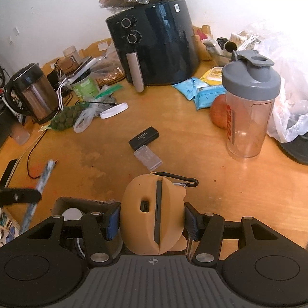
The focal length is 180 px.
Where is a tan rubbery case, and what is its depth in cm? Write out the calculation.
Pixel: (148, 212)
Edge pixels: (120, 208), (184, 219)
Span in the image = √((184 − 120)² + (219 − 208)²) = 65 px
True span ≈ 4.3 cm
Depth = focal length × true span / span in the image = 180 × 4.3 / 65 = 11.9 cm
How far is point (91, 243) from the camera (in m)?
0.06
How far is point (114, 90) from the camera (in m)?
0.60
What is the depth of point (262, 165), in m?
0.30
